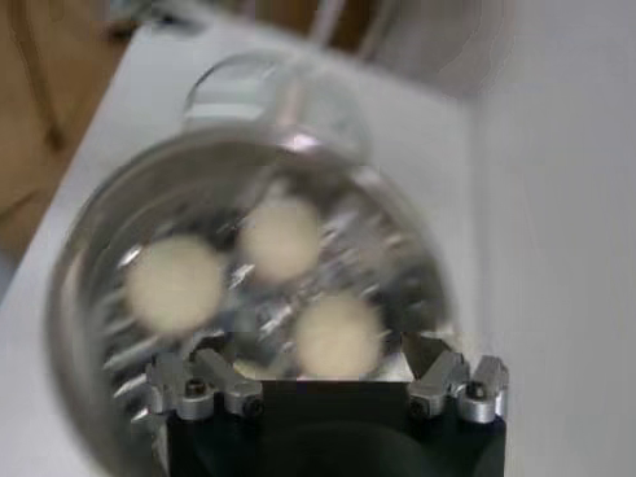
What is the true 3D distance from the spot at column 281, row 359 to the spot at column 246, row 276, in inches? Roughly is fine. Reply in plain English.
Estimated: 3 in.

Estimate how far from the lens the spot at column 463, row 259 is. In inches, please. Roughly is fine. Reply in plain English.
That's 26 in.

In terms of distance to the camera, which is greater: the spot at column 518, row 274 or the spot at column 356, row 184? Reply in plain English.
the spot at column 518, row 274

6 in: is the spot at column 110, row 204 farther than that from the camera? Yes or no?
yes

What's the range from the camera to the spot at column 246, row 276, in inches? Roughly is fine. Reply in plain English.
Depth: 15 in.

